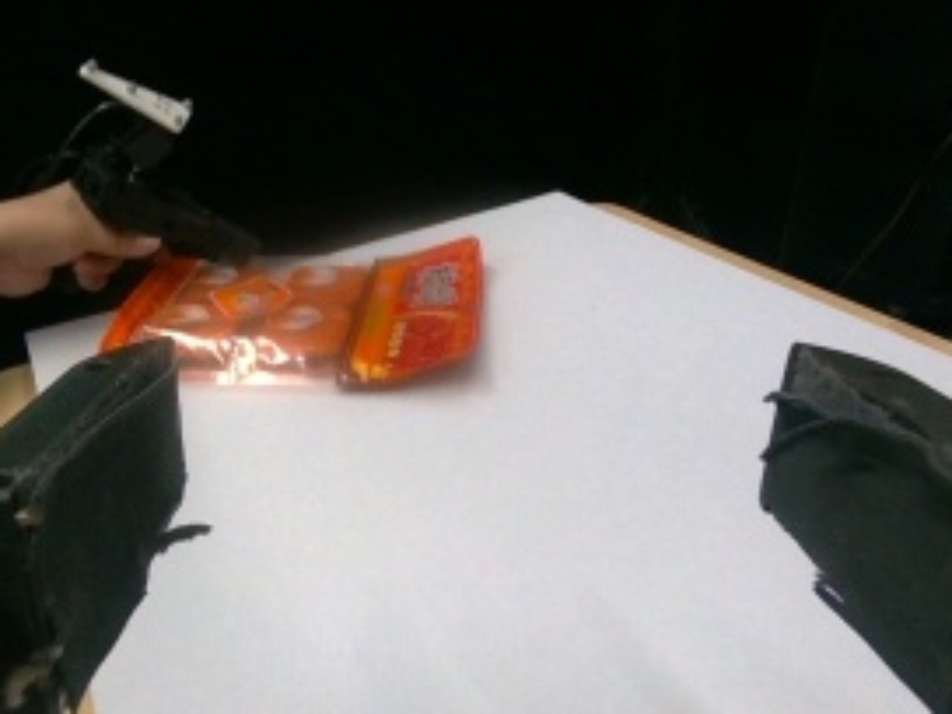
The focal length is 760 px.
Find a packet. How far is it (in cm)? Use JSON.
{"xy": [369, 323], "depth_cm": 52.7}
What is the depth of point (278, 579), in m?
0.350
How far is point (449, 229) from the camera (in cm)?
69.5
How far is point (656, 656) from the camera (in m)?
0.296
